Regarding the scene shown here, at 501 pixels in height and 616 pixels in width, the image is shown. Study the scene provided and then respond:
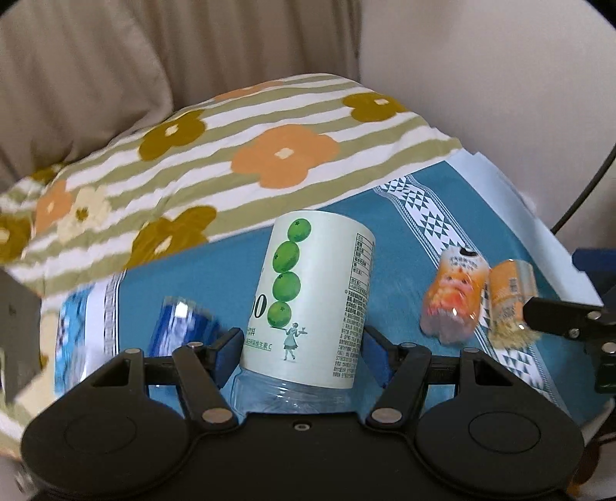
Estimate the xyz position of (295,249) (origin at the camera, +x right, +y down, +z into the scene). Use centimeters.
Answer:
(-0.4, -0.9, 13.8)

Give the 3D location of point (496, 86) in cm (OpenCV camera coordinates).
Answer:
(57.0, -53.3, 57.0)

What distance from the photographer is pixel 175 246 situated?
603 mm

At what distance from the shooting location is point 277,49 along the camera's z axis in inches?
40.84

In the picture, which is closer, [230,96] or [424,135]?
[424,135]

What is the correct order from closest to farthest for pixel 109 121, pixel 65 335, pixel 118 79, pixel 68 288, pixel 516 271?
pixel 516 271, pixel 65 335, pixel 68 288, pixel 118 79, pixel 109 121

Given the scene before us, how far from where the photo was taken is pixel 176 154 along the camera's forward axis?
79.6 centimetres

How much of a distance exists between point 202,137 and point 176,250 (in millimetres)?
444

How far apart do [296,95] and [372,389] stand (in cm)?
101.5

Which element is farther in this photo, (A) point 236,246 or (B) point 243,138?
(B) point 243,138

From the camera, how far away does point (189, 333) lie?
0.769 feet

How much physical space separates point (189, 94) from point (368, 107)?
0.814 meters

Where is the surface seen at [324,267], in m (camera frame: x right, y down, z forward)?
(0.010, 0.000, 0.132)

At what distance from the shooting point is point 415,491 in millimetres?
37

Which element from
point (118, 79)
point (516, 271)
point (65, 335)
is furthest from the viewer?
point (118, 79)

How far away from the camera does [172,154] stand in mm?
801

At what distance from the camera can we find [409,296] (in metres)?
0.294

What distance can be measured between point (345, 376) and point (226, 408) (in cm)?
7.3

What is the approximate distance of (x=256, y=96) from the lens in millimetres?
931

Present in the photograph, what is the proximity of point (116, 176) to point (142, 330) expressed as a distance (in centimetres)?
77.1

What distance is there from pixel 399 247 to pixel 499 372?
26.7 cm

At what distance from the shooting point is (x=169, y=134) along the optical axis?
853 mm

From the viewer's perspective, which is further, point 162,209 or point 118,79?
point 118,79
